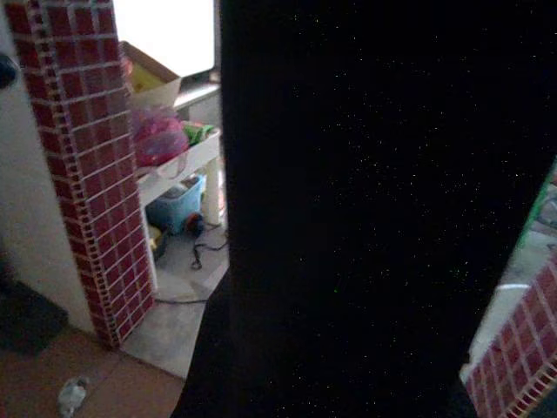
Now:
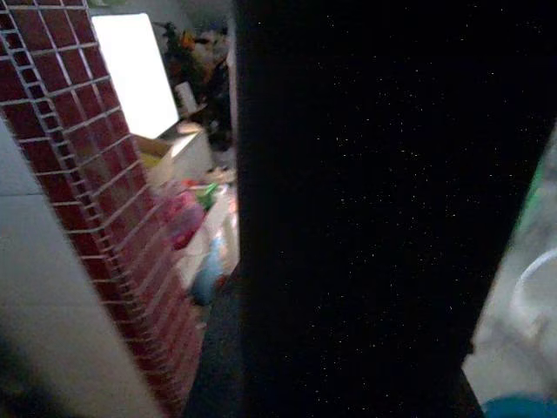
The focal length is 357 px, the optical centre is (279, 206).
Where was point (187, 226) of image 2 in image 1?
[165, 150]
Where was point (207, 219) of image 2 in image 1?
[189, 151]
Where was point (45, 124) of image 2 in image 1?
out of view
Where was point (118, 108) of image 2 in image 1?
[109, 7]
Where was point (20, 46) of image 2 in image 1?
out of view
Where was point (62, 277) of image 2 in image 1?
[22, 141]
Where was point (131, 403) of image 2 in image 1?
[64, 280]
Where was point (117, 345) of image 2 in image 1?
[57, 219]
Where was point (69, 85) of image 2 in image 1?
out of view
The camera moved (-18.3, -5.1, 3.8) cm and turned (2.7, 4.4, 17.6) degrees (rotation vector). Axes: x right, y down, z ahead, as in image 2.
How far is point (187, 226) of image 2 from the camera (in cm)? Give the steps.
Same point in image 1: (165, 150)
Lens distortion: small
Without the rotation = (165, 150) rotated by (-2.7, -4.4, -17.6) degrees = (125, 208)
Shift in x = 125 - 187 = -62 px
Pixels from centre = 125 - 279 = -154 px
Depth = (focal length * move right - pixels from centre * move ahead) / shift = (357 * (-18.3) - (-154) * 3.8) / (-62) = (-6533.1 - (-585.2)) / (-62) = -5947.9 / (-62) = 95.9 cm
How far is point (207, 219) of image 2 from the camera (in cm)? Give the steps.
Same point in image 1: (189, 151)
Lens distortion: small
Without the rotation = (189, 151) rotated by (-2.7, -4.4, -17.6) degrees = (150, 201)
Shift in x = 150 - 207 = -57 px
Pixels from centre = 150 - 279 = -129 px
Depth = (focal length * move right - pixels from centre * move ahead) / shift = (357 * (-18.3) - (-129) * 3.8) / (-57) = (-6533.1 - (-490.2)) / (-57) = -6042.9 / (-57) = 106.0 cm
